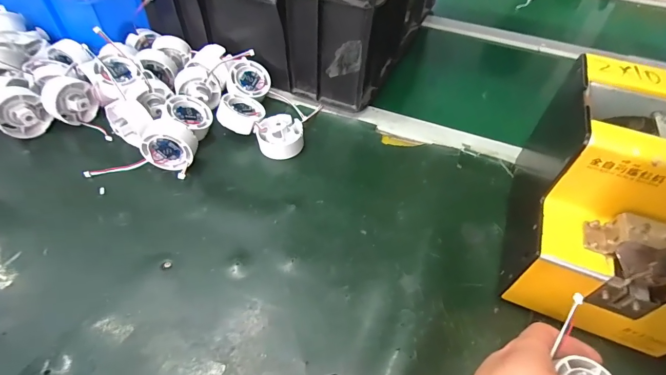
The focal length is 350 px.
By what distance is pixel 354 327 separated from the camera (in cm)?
28.9

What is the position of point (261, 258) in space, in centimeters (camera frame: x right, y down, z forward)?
(-6.7, 6.6, 32.8)

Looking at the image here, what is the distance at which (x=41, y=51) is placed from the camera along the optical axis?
1.566 feet

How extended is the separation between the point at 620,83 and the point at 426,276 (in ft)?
0.726

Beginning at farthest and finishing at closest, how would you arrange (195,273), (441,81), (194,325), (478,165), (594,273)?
(441,81)
(478,165)
(195,273)
(194,325)
(594,273)

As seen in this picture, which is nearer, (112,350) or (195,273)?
(112,350)

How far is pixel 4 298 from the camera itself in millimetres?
288

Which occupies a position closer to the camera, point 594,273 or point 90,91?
point 594,273

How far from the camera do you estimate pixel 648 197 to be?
24.5 centimetres

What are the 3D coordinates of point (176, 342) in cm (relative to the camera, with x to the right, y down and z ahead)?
(-12.2, 12.2, 27.6)

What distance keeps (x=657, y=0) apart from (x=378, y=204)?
910 millimetres

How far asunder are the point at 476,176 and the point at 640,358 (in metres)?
0.211

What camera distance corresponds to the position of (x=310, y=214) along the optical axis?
370 millimetres

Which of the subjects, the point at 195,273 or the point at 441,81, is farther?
the point at 441,81

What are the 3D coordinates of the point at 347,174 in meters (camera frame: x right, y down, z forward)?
(0.016, -0.015, 0.411)

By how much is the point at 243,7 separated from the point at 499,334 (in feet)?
1.535

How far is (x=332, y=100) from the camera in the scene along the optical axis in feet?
1.580

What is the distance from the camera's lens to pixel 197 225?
1.158ft

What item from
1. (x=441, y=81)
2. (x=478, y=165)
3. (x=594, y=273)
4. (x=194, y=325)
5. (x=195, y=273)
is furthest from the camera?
(x=441, y=81)

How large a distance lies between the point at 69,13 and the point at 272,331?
49.6 centimetres

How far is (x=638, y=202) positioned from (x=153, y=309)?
1.245 feet

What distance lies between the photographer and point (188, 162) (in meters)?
0.392

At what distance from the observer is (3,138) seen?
42.4 centimetres
